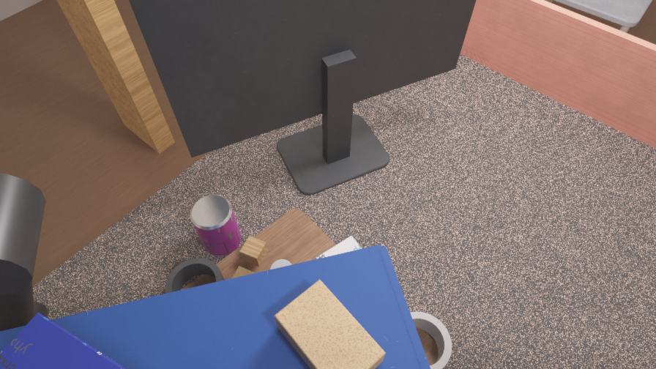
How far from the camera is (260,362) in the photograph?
0.369 m

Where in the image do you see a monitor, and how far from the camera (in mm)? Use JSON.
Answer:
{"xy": [296, 72], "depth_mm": 760}

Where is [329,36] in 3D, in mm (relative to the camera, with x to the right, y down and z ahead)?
(2, -247, 732)

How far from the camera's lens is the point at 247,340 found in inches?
14.95

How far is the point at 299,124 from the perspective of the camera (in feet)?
3.438

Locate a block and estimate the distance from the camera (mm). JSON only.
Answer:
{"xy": [253, 251], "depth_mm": 813}

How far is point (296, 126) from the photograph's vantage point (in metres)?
1.045

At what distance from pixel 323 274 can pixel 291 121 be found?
19.15 inches

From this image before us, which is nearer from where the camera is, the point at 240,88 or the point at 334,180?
the point at 240,88

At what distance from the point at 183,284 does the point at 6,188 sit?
1.494 ft

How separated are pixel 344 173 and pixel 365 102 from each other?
9.33 inches

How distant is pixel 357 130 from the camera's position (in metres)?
1.024

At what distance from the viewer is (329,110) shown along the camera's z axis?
2.733ft

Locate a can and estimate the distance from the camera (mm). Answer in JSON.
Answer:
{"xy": [216, 225], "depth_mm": 761}

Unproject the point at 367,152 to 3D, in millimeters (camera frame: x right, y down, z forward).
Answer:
(89, -71, 986)

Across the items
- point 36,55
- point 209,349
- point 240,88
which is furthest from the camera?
point 36,55

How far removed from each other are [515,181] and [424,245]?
268 millimetres

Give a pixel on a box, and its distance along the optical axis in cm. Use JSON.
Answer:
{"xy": [327, 332], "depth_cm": 35.4}

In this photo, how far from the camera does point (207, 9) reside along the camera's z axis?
1.984ft

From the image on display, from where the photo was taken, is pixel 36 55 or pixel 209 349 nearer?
pixel 209 349

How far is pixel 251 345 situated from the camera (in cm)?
37.7
